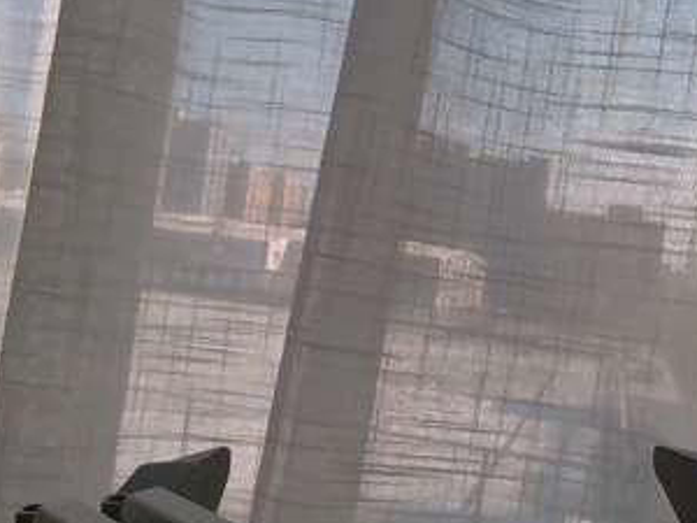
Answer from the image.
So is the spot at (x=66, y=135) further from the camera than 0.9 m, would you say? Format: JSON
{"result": false}

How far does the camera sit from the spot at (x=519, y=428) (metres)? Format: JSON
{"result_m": 0.389}

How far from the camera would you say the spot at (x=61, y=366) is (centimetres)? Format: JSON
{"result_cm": 42.4}

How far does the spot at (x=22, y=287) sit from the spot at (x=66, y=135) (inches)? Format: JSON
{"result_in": 2.8}

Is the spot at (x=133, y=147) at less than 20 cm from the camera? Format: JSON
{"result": false}

